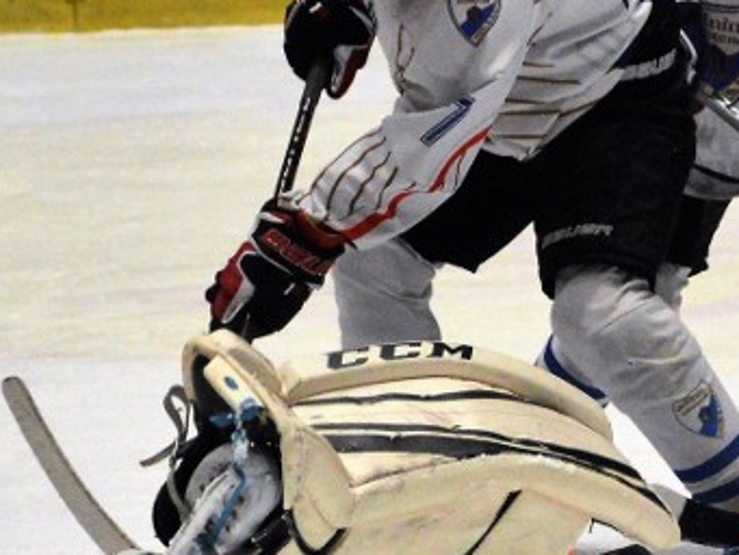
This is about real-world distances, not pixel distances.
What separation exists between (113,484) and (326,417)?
118 inches

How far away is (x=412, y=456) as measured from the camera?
186 inches

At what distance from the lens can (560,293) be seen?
21.7ft

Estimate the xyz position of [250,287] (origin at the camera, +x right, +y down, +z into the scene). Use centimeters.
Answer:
(-13, 1, 614)

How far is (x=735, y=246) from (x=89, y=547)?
4400 mm

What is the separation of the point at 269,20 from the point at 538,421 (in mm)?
13675

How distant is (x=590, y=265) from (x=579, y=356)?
0.14 metres

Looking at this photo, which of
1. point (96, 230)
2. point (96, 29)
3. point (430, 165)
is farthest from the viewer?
point (96, 29)

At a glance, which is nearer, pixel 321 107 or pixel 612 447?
pixel 612 447

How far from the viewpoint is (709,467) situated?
672 cm

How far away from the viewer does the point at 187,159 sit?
1344cm

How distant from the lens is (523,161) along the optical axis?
22.1 feet

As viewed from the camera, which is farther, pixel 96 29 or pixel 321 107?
pixel 96 29

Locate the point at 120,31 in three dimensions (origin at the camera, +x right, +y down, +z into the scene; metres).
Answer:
(-0.80, -0.79, 18.50)

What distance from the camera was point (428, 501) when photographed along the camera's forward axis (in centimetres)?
471

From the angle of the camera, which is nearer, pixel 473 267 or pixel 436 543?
pixel 436 543

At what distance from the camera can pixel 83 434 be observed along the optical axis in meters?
8.33

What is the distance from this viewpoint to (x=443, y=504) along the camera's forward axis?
473cm

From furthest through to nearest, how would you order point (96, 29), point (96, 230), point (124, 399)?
point (96, 29), point (96, 230), point (124, 399)

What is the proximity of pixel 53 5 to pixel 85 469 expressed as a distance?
10660mm

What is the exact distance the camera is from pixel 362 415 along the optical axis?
483 centimetres

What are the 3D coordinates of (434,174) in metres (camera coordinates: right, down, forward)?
(0.07, -0.11, 6.15)

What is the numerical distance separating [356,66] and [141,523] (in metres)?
0.67
